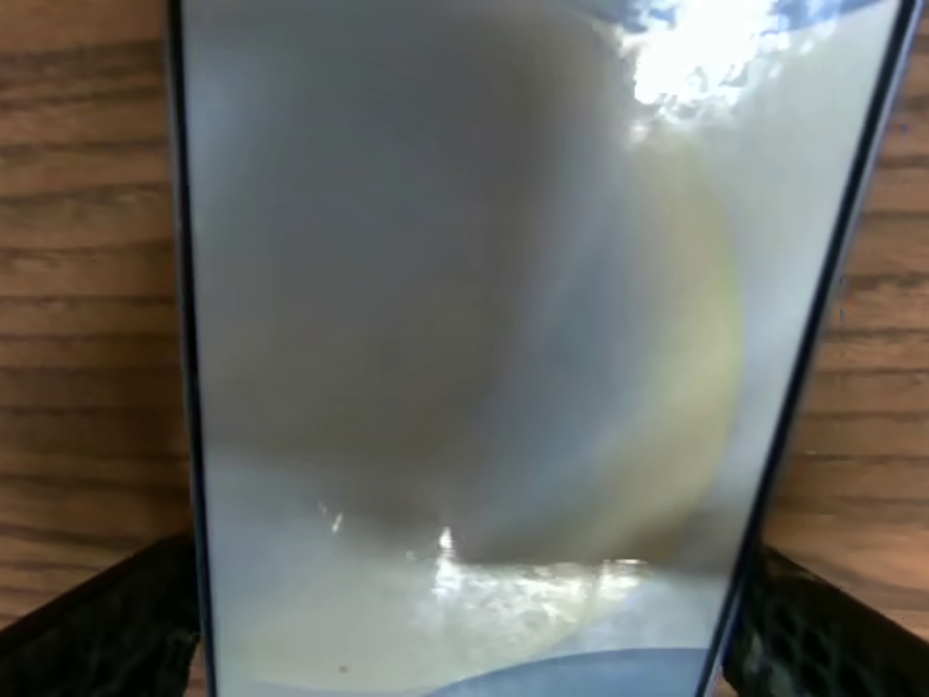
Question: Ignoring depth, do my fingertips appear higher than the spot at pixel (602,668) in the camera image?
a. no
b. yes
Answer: b.

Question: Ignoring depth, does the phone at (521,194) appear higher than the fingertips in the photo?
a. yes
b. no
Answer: a.

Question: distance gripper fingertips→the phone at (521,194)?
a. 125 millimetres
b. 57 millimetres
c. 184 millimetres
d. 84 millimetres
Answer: b.

